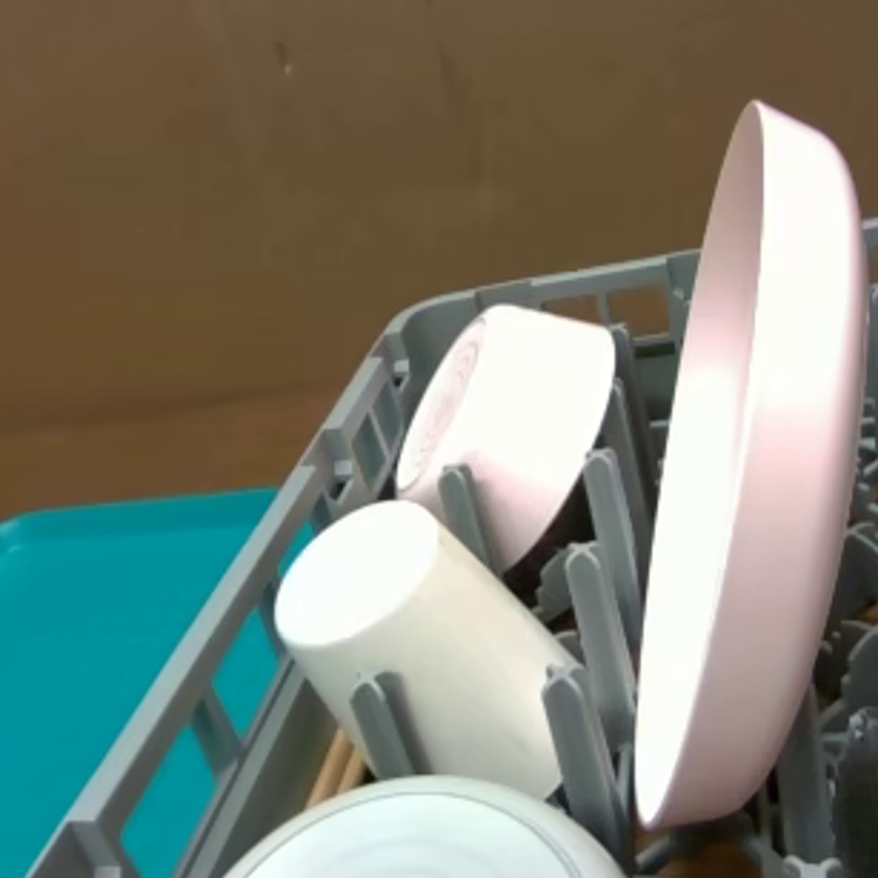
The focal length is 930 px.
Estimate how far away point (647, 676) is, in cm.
29.1
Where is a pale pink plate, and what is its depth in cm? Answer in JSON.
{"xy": [773, 353], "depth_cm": 16.5}
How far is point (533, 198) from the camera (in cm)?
58.9
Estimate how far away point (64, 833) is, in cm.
21.7
